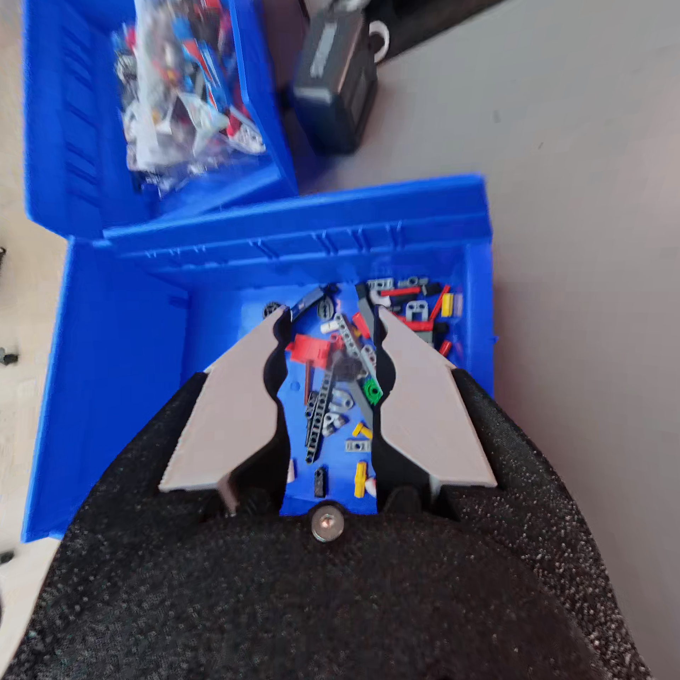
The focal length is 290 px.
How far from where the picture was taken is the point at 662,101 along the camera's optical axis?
7.80 inches

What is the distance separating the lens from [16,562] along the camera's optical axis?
4.313ft

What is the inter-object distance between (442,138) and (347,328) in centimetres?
18.1

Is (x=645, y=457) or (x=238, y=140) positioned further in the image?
(x=238, y=140)

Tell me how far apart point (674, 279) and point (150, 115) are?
1.366 feet

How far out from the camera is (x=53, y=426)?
199 millimetres

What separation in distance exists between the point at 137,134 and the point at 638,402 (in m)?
0.43

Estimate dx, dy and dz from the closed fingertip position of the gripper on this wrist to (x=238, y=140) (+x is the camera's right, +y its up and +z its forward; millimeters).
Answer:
(-91, 164, 102)

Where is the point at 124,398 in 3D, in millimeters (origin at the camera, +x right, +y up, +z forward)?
(-178, -48, 236)

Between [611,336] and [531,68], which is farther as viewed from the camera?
[531,68]

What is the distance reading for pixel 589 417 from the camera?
0.19 metres

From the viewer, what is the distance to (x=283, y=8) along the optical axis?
30.9cm

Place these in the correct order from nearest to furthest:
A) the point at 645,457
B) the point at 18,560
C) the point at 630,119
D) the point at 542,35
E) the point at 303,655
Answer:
the point at 303,655
the point at 645,457
the point at 630,119
the point at 542,35
the point at 18,560

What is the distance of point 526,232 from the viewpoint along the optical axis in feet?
0.71

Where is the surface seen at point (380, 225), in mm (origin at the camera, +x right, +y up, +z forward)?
(24, 67, 168)

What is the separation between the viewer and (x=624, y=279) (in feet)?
0.64

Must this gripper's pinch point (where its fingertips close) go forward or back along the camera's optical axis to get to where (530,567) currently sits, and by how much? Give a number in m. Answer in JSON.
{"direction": "back", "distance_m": 0.104}

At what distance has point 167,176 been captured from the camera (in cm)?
30.2

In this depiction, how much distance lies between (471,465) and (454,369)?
0.04 m

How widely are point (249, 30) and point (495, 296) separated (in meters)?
0.28

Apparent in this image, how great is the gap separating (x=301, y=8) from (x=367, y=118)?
0.17 metres

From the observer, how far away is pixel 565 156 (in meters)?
0.21

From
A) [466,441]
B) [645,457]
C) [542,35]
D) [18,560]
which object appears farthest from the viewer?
[18,560]

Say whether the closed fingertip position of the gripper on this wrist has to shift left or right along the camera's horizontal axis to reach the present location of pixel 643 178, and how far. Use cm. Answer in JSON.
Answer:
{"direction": "right", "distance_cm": 20.9}

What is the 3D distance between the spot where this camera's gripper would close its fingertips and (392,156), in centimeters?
18.6

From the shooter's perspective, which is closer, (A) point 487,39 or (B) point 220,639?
(B) point 220,639

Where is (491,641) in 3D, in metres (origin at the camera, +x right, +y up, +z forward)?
(0.021, -0.042, 0.039)
